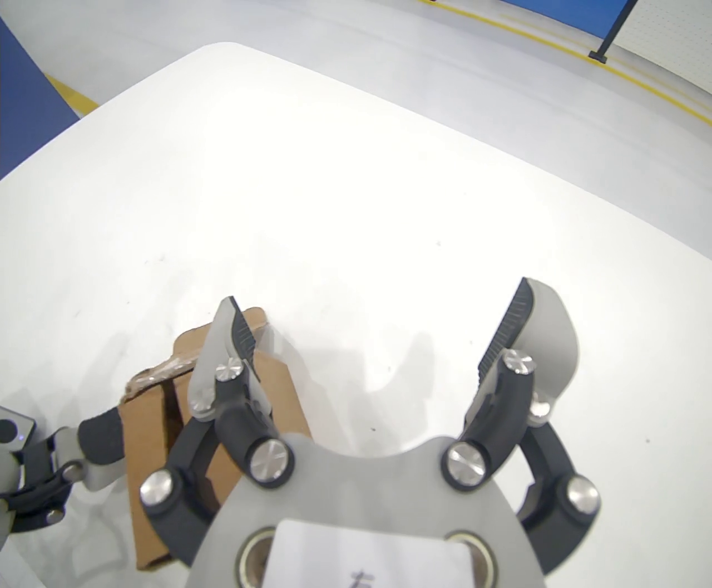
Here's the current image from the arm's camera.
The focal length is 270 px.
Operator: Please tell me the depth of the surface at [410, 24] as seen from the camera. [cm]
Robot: Roughly 202.9 cm.
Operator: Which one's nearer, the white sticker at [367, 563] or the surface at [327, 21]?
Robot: The white sticker at [367, 563].
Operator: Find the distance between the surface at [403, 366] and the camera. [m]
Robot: Roughly 0.231 m.
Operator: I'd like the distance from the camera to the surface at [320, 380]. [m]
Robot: Roughly 0.221 m.
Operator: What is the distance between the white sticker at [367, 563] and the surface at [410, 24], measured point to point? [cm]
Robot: Roughly 290.7 cm.
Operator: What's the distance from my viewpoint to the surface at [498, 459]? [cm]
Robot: Roughly 6.3 cm.
